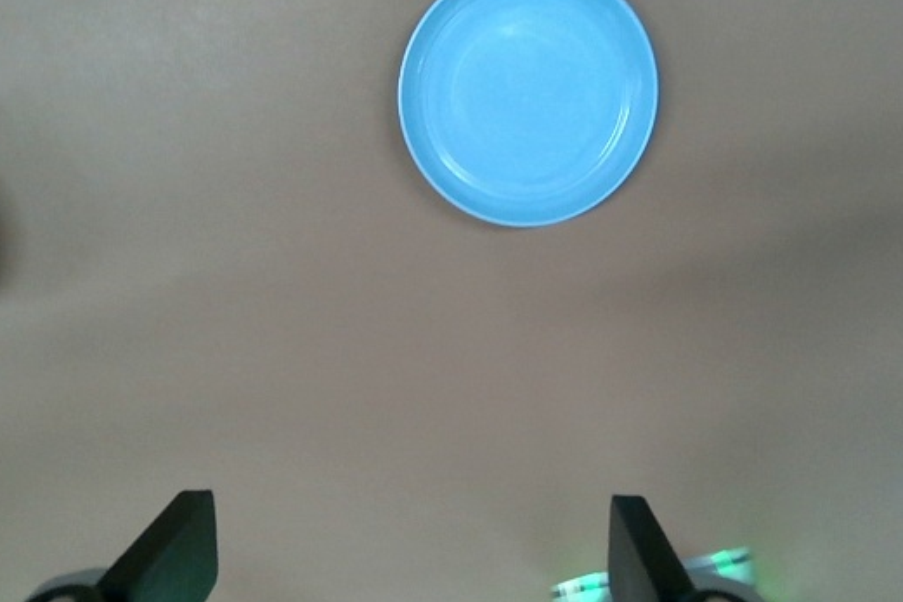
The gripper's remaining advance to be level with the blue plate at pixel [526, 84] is 38.5 centimeters.
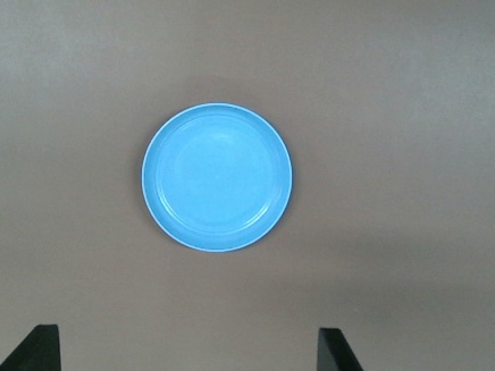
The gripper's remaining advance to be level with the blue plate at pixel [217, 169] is 44.0 centimeters.
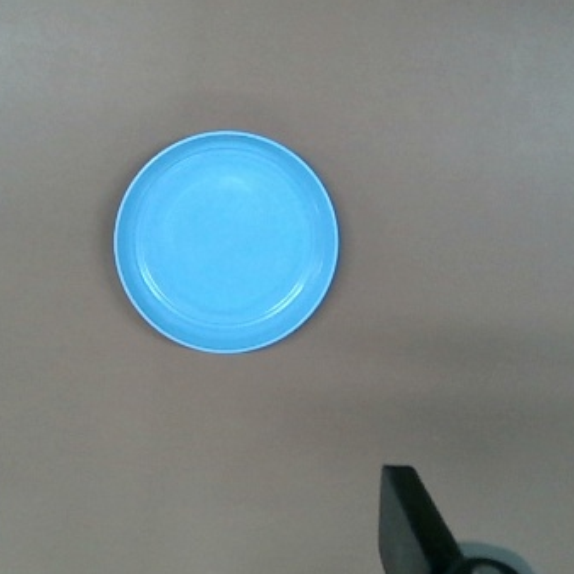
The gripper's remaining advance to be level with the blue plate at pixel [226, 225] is 44.2 centimeters.
